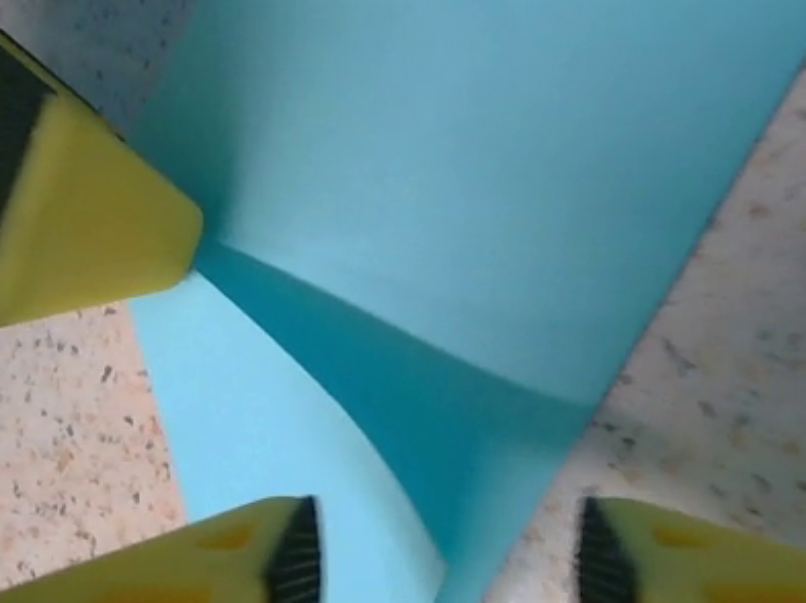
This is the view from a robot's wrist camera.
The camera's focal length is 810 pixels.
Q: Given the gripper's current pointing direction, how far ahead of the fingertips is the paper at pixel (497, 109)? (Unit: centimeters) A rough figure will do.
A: 8 cm
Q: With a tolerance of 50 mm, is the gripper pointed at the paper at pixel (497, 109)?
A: Yes
